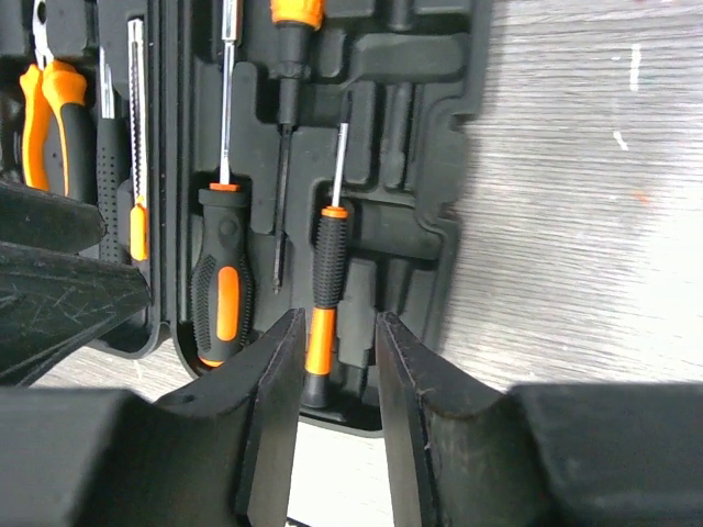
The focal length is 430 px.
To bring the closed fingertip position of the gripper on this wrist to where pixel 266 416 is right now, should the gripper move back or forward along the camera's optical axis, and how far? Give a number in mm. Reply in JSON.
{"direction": "back", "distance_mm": 76}

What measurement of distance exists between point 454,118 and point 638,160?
7.5 cm

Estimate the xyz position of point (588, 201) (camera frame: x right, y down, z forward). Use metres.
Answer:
(0.100, -0.028, 0.176)

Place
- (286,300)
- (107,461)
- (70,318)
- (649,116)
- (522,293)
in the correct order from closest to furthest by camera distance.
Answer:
1. (107,461)
2. (70,318)
3. (649,116)
4. (522,293)
5. (286,300)

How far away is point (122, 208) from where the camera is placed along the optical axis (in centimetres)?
24.4

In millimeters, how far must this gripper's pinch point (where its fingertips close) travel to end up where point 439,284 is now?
50

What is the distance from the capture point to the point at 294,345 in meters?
0.113

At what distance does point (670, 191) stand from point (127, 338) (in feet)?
0.962

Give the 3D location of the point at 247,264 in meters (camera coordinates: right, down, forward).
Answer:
(-0.052, -0.002, 0.229)

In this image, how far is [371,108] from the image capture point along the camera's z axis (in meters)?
0.180

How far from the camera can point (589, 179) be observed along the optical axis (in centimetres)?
17.5

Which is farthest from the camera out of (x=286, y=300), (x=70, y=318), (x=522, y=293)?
(x=286, y=300)

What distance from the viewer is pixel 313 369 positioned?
0.203 metres

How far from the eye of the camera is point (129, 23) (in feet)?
0.713

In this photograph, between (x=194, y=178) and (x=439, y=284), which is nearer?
(x=439, y=284)

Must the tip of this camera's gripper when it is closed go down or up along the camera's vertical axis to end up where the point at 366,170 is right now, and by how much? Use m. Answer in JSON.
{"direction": "up", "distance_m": 0.060}

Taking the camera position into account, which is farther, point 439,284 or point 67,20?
point 67,20

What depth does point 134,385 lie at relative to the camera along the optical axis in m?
0.307

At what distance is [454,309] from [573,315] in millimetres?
51

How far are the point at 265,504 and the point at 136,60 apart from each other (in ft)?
0.745

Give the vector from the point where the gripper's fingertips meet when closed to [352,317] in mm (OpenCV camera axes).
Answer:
(5, 5, 51)

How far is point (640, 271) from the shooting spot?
173 mm

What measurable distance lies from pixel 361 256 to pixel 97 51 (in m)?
0.193

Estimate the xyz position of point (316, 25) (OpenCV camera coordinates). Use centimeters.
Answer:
(-1.2, -10.6, 18.6)

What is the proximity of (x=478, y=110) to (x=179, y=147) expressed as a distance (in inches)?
5.72

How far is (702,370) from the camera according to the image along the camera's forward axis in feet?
0.562

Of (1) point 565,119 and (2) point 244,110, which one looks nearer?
(1) point 565,119
